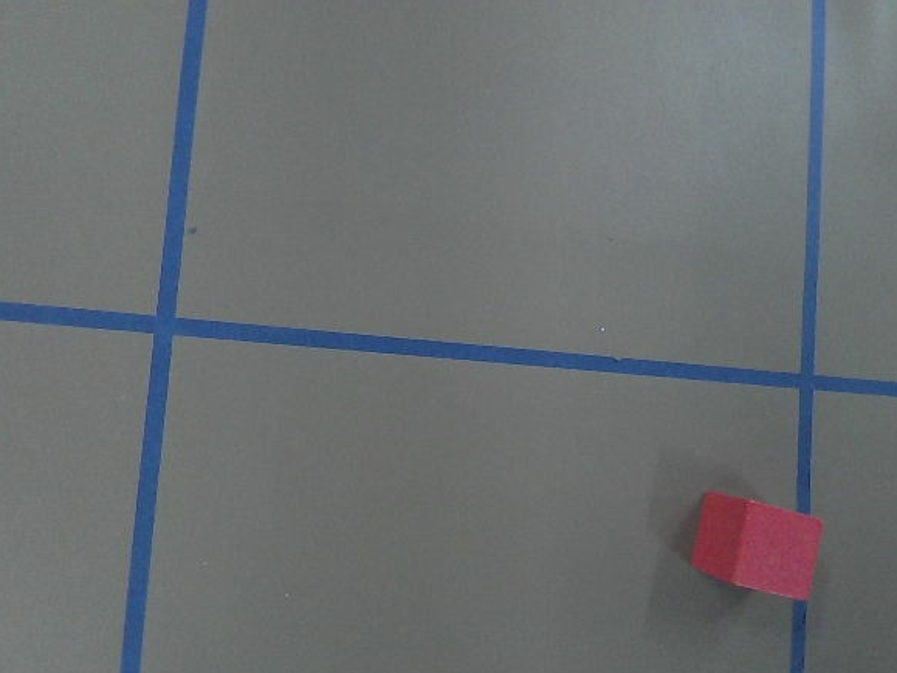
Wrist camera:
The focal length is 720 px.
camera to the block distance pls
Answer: Approximately 16.2 inches
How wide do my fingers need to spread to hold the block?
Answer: Approximately 1.9 inches
